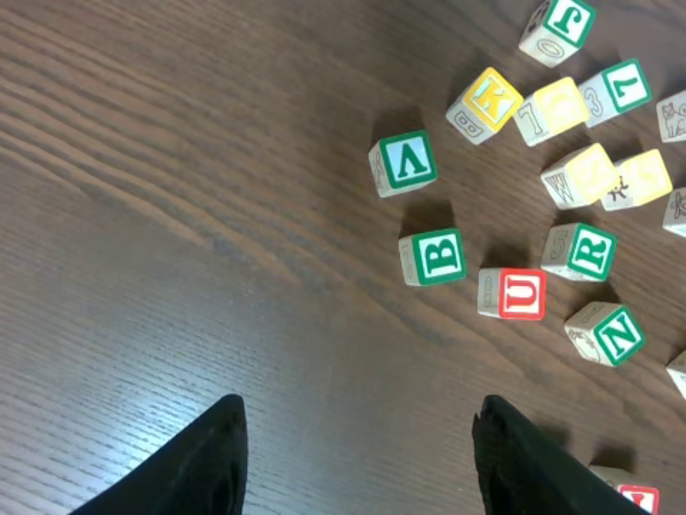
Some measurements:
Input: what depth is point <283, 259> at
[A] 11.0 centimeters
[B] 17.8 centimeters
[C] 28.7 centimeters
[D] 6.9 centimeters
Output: [C] 28.7 centimeters
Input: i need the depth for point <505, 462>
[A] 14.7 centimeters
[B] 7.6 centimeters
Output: [B] 7.6 centimeters
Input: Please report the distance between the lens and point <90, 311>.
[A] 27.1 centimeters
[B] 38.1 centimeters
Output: [A] 27.1 centimeters
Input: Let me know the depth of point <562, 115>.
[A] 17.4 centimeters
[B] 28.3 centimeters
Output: [B] 28.3 centimeters
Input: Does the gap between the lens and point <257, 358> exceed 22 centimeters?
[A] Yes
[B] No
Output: [A] Yes
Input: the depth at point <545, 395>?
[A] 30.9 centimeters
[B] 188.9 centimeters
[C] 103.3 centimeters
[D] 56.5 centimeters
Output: [A] 30.9 centimeters
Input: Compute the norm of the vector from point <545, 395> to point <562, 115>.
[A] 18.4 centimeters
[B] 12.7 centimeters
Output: [A] 18.4 centimeters
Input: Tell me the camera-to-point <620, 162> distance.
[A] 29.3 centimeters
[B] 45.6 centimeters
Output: [A] 29.3 centimeters
